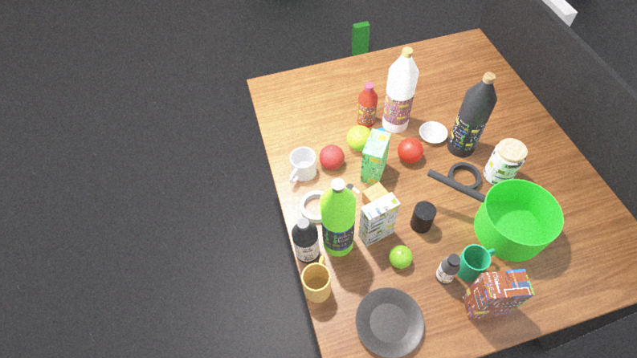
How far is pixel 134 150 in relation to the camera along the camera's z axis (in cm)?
252.7

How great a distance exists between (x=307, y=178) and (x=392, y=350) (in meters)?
0.550

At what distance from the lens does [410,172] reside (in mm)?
1280

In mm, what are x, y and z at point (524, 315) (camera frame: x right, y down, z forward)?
(528, 349, 1026)

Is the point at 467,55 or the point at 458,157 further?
the point at 467,55

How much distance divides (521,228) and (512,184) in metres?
0.136

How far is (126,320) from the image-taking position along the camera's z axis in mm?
1957

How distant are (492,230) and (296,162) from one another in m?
0.614

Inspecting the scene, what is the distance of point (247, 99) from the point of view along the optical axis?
2731 millimetres

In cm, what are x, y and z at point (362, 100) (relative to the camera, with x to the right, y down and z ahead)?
(14.2, -25.2, 129.1)

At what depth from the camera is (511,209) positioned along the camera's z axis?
3.899 feet

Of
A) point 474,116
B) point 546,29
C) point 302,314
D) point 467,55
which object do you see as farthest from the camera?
point 302,314

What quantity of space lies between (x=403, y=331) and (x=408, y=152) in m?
0.522

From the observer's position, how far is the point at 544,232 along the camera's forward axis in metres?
1.134

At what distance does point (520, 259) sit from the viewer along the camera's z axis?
1.092m

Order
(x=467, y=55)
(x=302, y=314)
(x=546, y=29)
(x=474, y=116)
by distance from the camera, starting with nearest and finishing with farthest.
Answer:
1. (x=474, y=116)
2. (x=546, y=29)
3. (x=467, y=55)
4. (x=302, y=314)

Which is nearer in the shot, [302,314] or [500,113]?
[500,113]

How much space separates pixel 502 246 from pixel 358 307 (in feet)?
1.357

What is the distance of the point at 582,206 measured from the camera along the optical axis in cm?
118.7

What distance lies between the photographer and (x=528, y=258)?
42.83 inches

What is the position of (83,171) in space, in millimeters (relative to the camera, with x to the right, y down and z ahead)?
(-1413, -46, 2455)

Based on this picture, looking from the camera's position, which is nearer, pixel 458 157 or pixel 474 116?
pixel 474 116

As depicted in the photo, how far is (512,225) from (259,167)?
1571mm
